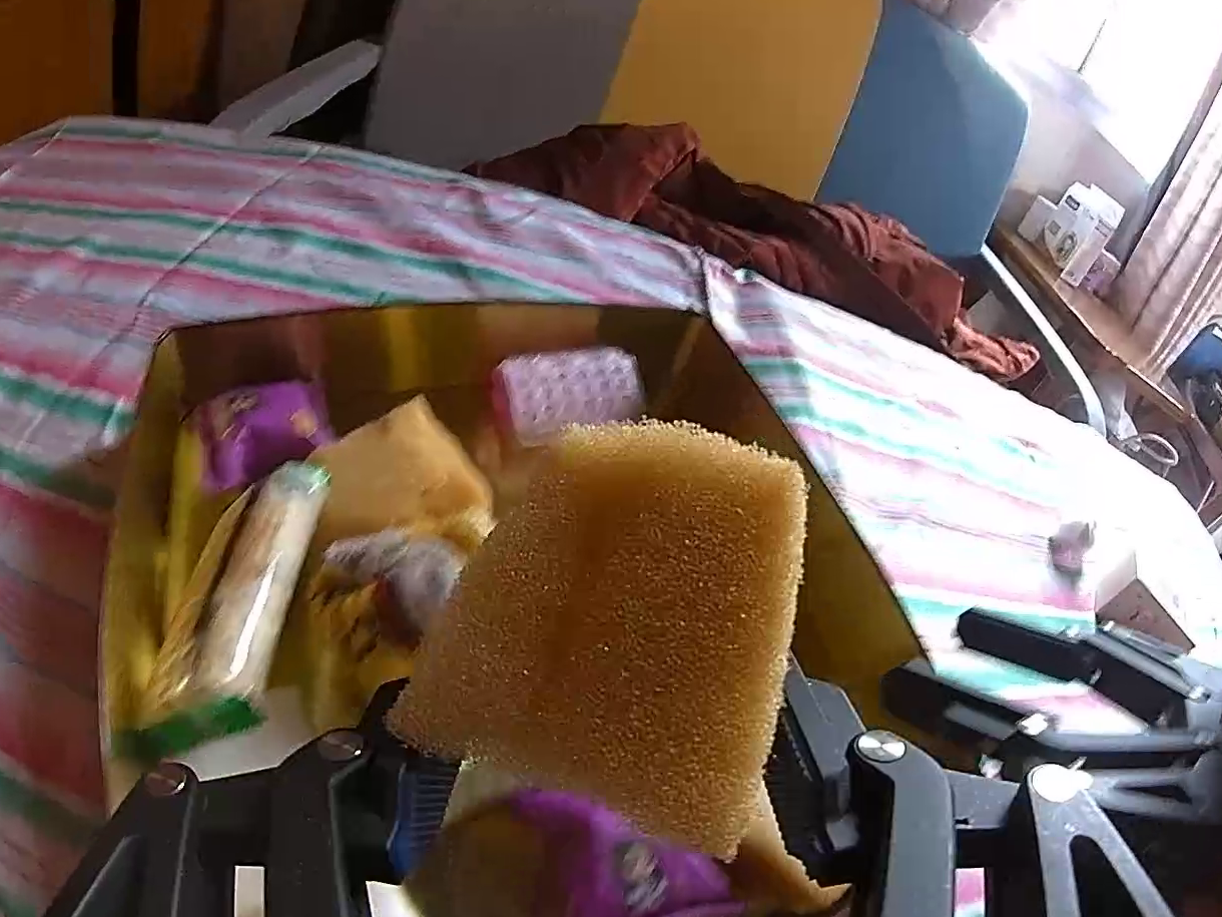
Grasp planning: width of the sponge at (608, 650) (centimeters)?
Approximately 4.3 centimeters.
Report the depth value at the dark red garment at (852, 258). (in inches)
It's roughly 22.8 inches from the lens.
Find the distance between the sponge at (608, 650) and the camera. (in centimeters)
Estimated at 7.3 centimeters.
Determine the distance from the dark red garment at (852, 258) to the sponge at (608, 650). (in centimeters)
Looks like 61.4 centimeters.
